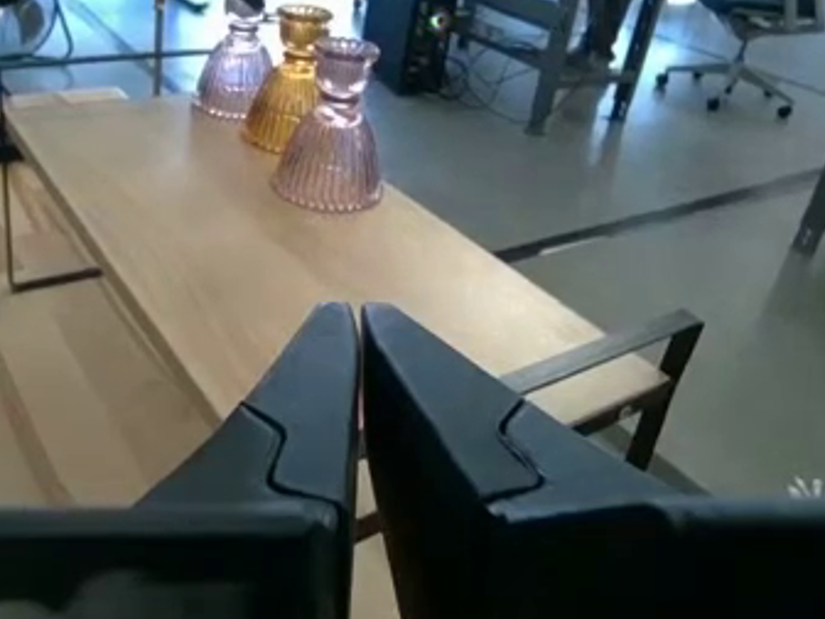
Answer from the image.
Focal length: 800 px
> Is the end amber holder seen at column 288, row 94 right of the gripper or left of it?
Should be left.
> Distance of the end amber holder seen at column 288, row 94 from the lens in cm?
The depth is 53.1 centimetres.
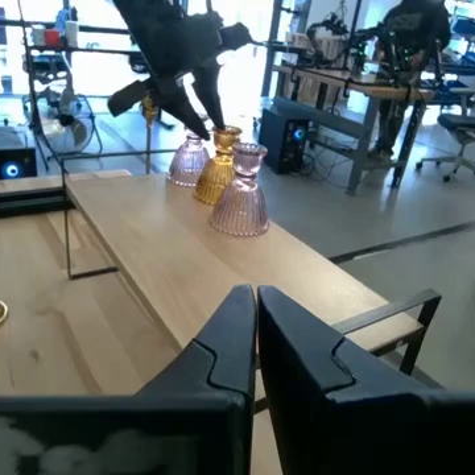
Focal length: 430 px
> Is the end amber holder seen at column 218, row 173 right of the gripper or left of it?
Should be left.
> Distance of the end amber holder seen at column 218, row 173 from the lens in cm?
The depth is 53.1 centimetres.
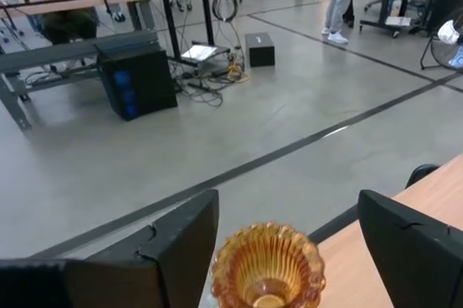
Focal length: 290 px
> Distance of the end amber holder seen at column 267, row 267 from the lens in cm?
The depth is 10.9 centimetres.
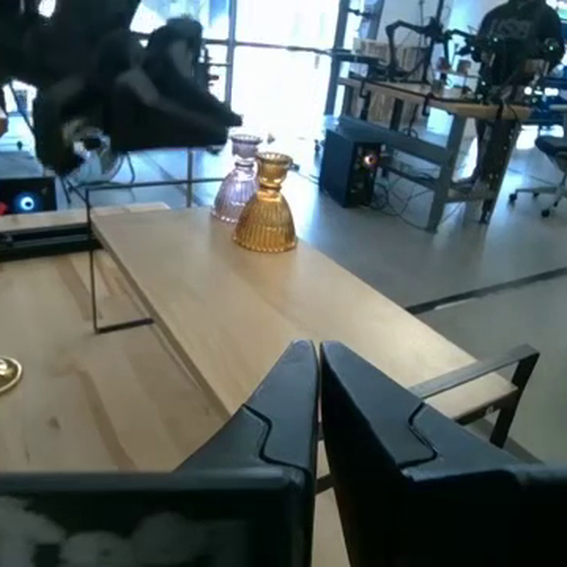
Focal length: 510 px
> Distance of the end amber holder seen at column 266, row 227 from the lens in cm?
The depth is 53.0 centimetres.
